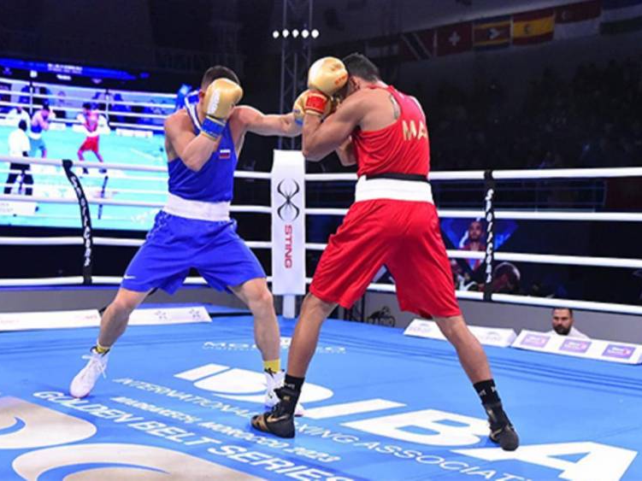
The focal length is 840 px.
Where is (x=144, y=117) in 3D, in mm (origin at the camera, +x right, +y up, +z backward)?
(-2137, 1487, -10105)

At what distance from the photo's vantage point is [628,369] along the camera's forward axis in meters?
4.06

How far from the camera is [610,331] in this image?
774 cm

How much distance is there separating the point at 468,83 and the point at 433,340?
7.06 m

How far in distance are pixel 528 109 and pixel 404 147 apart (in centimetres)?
843

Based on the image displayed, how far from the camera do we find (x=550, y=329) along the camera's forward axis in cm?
816

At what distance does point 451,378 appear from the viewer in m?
3.62

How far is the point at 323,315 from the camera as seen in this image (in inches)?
103

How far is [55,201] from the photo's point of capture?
4979mm

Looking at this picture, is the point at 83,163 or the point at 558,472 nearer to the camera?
the point at 558,472

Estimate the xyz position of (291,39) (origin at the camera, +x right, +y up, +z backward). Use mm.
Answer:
(-317, 2126, -8916)

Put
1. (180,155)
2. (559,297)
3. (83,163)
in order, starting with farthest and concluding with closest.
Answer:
(559,297)
(83,163)
(180,155)

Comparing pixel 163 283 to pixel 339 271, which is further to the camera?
pixel 163 283

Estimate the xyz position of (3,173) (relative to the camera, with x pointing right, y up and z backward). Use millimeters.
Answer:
(-3644, 767, -9547)

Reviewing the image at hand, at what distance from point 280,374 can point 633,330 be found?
5.43 m

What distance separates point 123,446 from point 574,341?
286 cm

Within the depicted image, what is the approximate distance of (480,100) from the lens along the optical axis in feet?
36.4

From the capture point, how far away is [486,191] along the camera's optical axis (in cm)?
475

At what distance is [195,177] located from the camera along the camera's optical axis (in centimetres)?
305

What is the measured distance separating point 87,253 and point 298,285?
52.9 inches

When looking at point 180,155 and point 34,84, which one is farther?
point 34,84

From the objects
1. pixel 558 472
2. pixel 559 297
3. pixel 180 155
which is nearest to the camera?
pixel 558 472

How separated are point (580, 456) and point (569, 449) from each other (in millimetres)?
75
